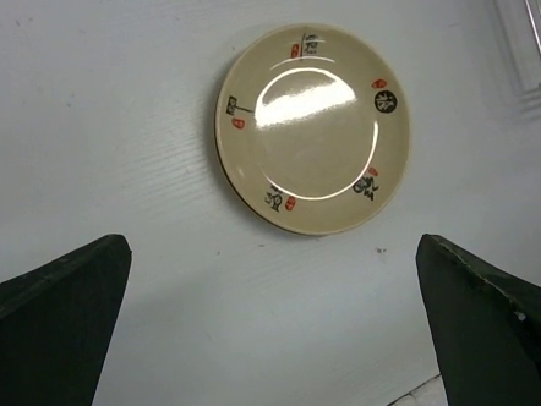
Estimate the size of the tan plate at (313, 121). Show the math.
True size ≈ 14.6 cm
Edge pixels: (312, 25), (312, 234)
Size in the image = 234 - 25 = 209 px
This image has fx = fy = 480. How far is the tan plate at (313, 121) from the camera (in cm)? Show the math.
Depth = focal length · true size / size in the image = 480 · 14.6 / 209 = 33.5 cm
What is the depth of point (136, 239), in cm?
30.6
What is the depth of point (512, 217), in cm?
41.7
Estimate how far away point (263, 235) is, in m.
0.337
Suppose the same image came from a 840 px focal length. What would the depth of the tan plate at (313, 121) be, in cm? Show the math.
Depth = focal length · true size / size in the image = 840 · 14.6 / 209 = 58.7 cm
